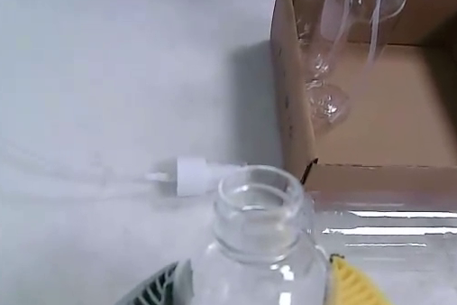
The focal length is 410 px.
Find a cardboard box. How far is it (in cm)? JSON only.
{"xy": [432, 130], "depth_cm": 28.7}
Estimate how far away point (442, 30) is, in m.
0.307
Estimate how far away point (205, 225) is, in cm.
23.7
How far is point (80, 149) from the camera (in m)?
0.255
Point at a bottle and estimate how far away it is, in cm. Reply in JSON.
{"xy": [404, 238], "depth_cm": 24.4}
